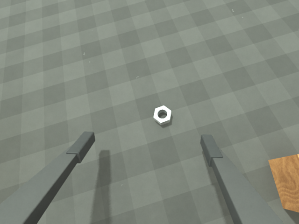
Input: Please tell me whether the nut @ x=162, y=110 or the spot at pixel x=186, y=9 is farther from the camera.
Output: The spot at pixel x=186, y=9.
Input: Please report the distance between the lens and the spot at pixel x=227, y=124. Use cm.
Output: ~16.0 cm.
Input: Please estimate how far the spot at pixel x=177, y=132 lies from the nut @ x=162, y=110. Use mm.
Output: ~27 mm.
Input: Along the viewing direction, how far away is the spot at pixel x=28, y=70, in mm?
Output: ~222 mm.
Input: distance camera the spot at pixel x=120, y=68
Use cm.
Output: ~20.4 cm.
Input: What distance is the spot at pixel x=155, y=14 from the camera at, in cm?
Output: ~23.2 cm.
